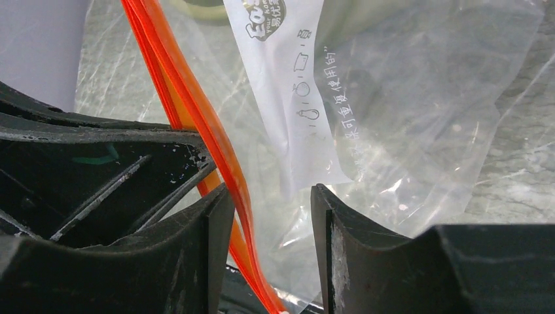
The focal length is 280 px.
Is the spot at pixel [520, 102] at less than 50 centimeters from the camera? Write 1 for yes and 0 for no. 1
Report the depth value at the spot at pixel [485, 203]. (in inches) The spot at pixel [485, 203] sits about 10.4 inches away.
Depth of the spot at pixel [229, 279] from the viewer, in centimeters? Roughly 37.9 centimeters from the viewpoint.
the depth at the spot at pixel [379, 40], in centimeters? Its depth is about 30.7 centimeters.
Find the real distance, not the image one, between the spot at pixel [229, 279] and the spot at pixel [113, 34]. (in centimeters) 44.7 centimeters or so.
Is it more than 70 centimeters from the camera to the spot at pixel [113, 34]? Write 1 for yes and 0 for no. 0
